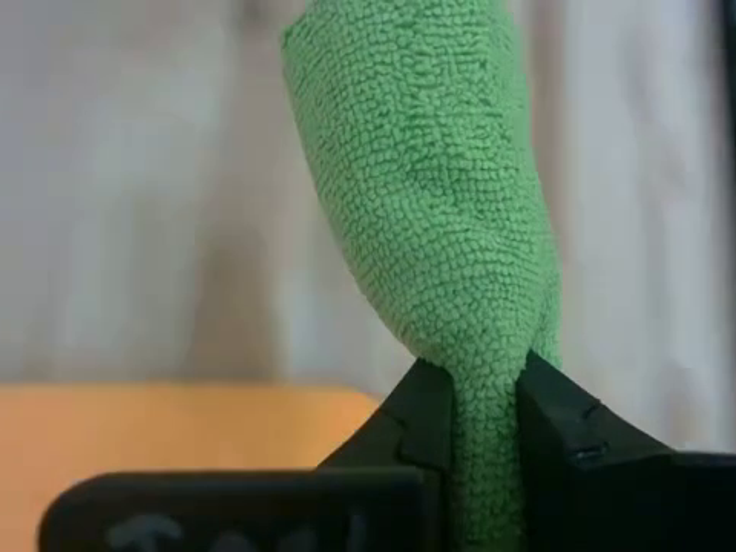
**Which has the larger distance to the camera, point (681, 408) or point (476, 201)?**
Point (681, 408).

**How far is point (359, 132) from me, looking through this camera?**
10 centimetres.

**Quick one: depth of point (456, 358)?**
9 centimetres.

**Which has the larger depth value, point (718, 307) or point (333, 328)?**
Point (718, 307).

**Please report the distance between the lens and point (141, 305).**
20 centimetres.

